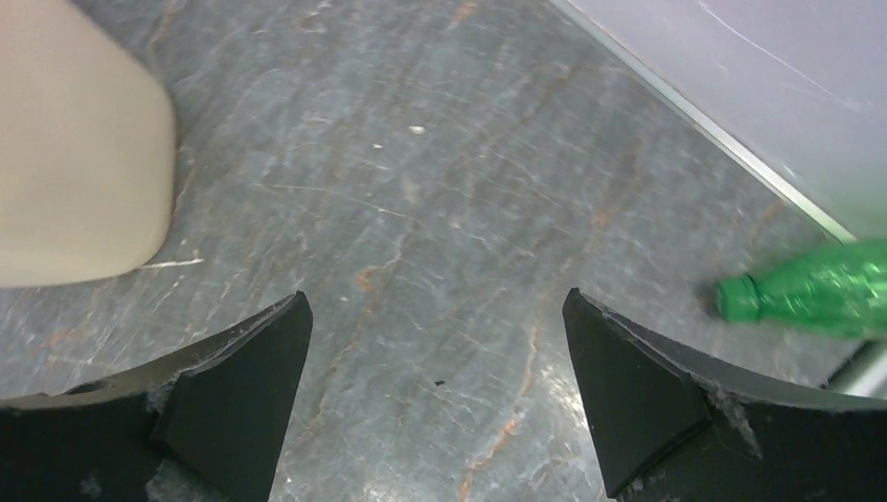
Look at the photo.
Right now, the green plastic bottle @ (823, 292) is 25.6 centimetres from the gripper tips.
